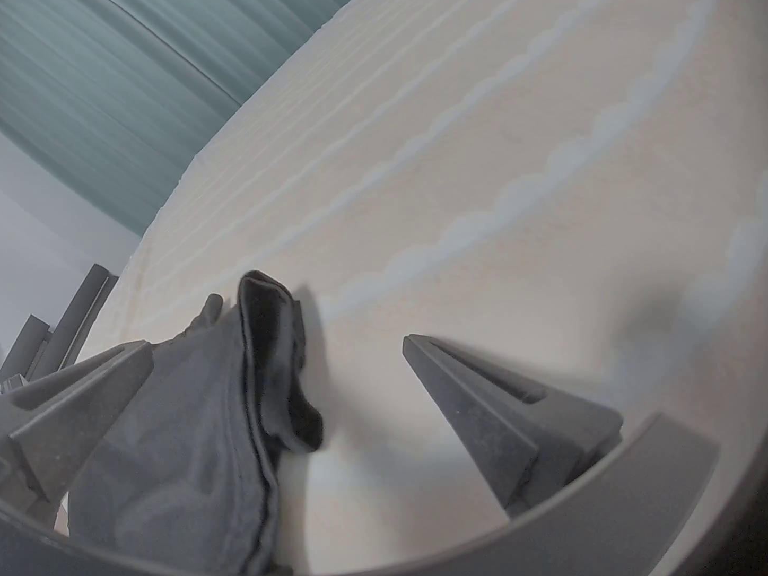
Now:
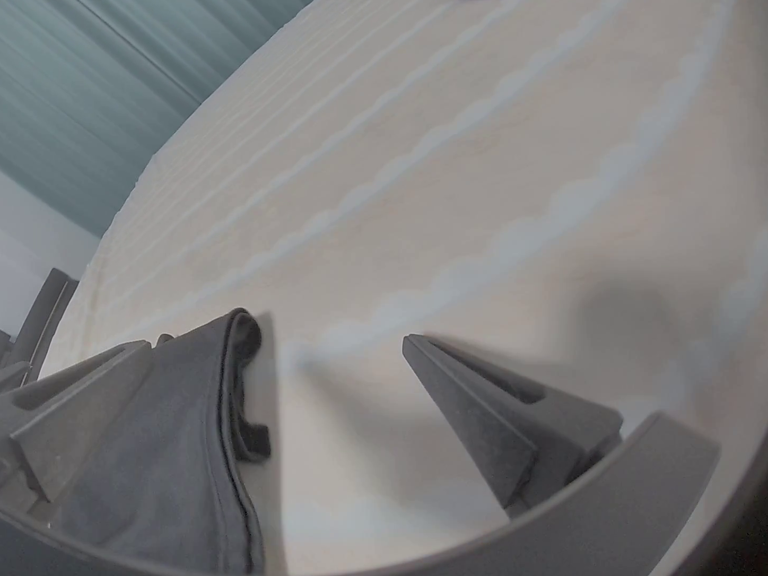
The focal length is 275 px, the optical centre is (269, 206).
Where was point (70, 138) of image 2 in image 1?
[115, 139]
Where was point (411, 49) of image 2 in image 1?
[451, 26]
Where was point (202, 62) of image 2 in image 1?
[242, 66]
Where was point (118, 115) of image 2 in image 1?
[161, 118]
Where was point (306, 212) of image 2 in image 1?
[361, 168]
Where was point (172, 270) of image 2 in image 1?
[224, 242]
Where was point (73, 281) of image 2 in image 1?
[114, 276]
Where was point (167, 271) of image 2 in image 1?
[218, 243]
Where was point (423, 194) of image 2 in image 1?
[473, 134]
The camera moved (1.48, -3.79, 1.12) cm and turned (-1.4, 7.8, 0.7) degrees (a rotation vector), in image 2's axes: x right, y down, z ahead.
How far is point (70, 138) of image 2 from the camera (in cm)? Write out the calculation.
In image 1: (115, 139)
Lens distortion: too large to triangulate
Estimated depth ≈ 162.3 cm
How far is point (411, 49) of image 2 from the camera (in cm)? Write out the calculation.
In image 1: (451, 26)
Lens distortion: too large to triangulate
Estimated depth ≈ 21.4 cm
